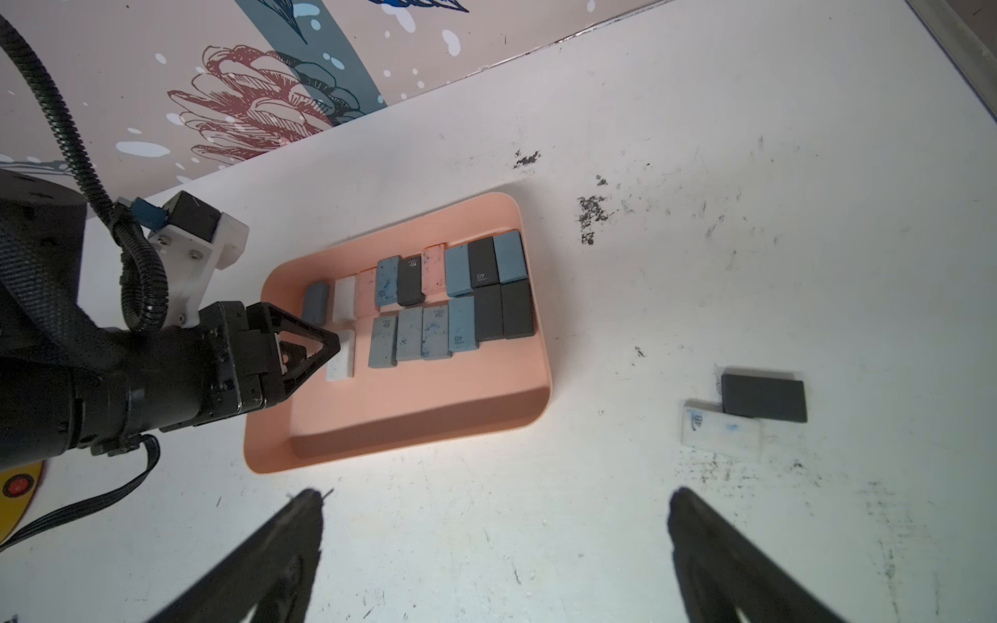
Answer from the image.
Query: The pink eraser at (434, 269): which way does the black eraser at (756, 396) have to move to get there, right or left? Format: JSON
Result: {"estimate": "left"}
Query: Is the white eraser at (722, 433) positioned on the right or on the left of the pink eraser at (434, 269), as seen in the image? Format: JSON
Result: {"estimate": "right"}
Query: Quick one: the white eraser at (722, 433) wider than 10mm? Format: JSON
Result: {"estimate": true}
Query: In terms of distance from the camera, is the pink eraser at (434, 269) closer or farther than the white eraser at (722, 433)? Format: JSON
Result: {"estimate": "farther"}
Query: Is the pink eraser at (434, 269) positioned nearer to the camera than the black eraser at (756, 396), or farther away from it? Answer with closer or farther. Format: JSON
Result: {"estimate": "farther"}
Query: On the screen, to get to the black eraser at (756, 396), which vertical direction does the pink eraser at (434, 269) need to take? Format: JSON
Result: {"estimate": "down"}
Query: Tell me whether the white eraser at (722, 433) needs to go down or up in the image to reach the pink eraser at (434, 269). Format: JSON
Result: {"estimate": "up"}
